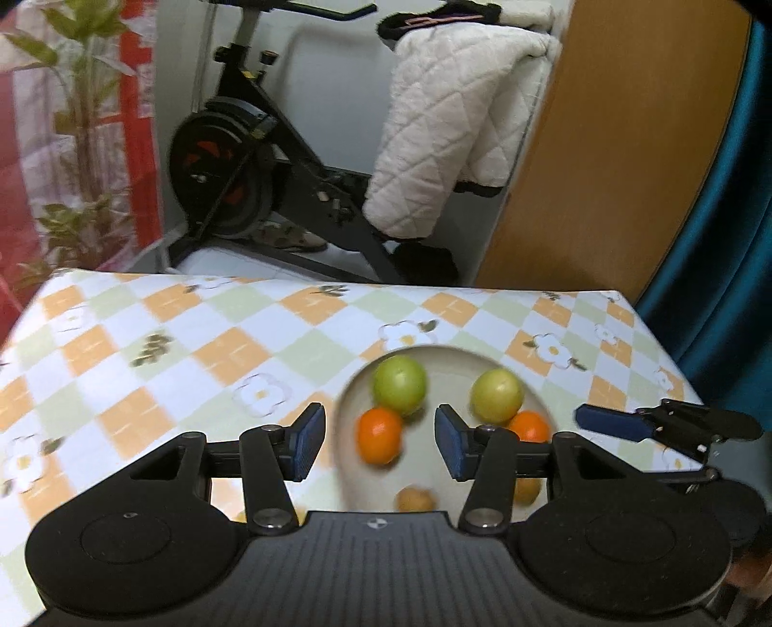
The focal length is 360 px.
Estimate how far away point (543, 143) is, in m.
0.47
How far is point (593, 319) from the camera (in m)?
0.46
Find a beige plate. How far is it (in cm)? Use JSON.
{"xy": [368, 488], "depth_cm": 24.0}
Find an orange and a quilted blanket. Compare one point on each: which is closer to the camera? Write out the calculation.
Orange: pixel (379, 427), depth ≈ 24.6 cm
Quilted blanket: pixel (464, 83), depth ≈ 53.7 cm
Compare the depths: 24.6 < 53.7
Answer: orange
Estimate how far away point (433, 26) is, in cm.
59.6
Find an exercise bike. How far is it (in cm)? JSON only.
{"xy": [229, 177], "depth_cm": 99.3}
